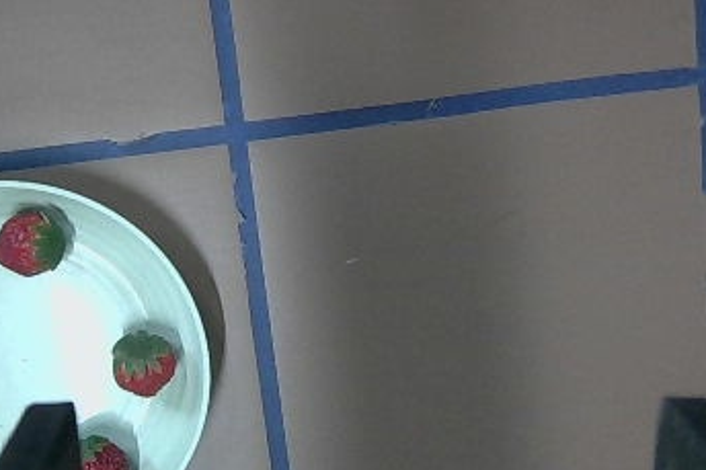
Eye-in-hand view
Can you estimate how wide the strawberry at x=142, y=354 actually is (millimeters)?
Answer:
30
